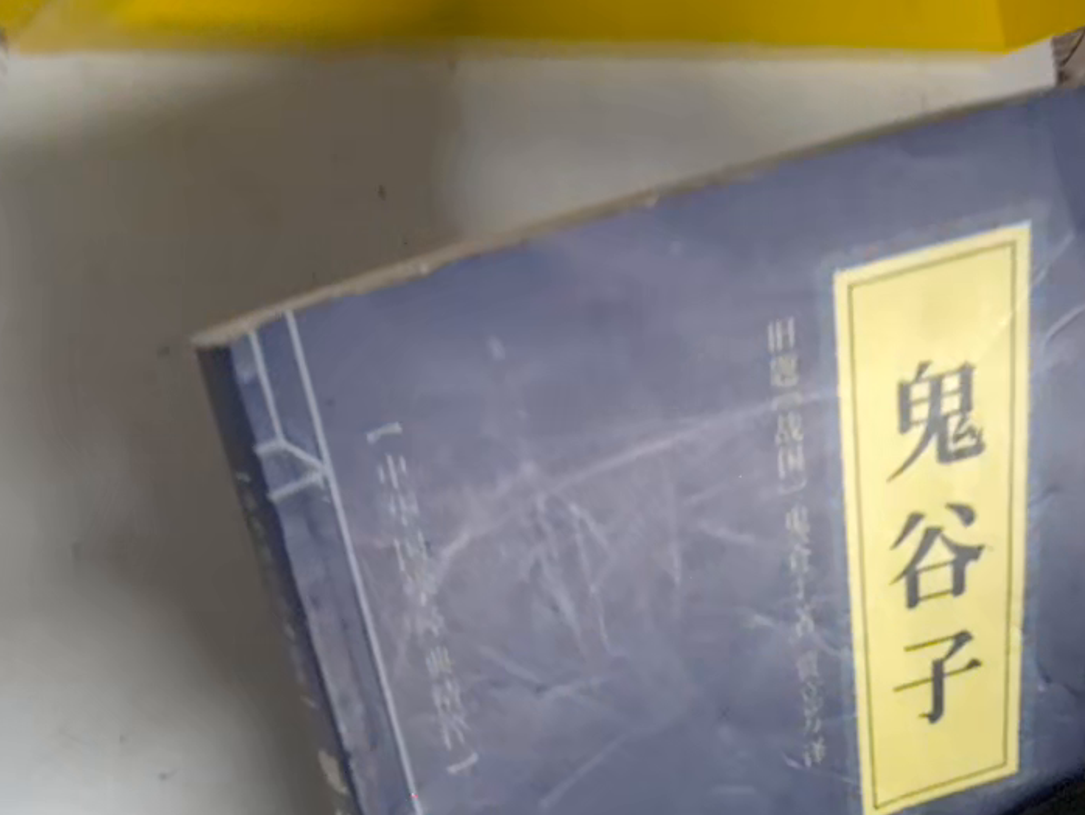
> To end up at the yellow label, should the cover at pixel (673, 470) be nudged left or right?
Right.
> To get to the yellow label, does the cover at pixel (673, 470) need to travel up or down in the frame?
Up.
